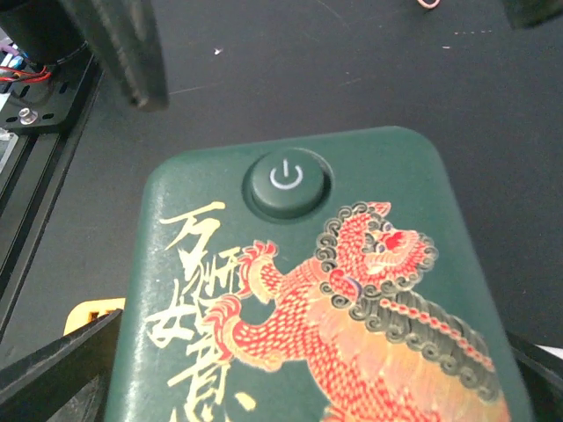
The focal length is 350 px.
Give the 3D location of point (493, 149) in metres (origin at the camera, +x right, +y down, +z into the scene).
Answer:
(0.145, -0.042, 0.230)

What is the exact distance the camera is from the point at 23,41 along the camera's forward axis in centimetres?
30.1

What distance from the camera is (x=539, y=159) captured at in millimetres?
221

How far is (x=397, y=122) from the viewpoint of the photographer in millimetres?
252

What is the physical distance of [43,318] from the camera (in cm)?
21.4

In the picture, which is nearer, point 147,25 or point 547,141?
point 147,25

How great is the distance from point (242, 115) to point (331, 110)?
71mm

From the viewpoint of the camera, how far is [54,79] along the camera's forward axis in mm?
314

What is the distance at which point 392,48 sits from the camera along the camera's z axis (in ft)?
0.959

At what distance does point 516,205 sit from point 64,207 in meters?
0.309

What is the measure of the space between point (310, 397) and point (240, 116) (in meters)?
0.255

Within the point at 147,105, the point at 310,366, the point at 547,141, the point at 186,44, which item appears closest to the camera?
the point at 310,366

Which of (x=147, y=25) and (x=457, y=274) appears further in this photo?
(x=147, y=25)

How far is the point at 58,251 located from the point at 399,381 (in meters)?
0.255

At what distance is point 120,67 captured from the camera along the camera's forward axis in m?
0.076

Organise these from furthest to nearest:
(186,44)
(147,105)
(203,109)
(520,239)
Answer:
(186,44) > (203,109) > (520,239) > (147,105)

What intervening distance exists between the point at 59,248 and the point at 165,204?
0.220 meters

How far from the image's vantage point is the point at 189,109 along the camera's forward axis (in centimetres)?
28.9

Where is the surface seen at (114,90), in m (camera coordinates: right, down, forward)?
(-0.150, -0.113, 0.315)

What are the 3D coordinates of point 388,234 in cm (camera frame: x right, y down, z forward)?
(1.8, 0.4, 5.5)

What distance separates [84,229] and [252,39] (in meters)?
0.226

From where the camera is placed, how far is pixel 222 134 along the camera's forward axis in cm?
27.0
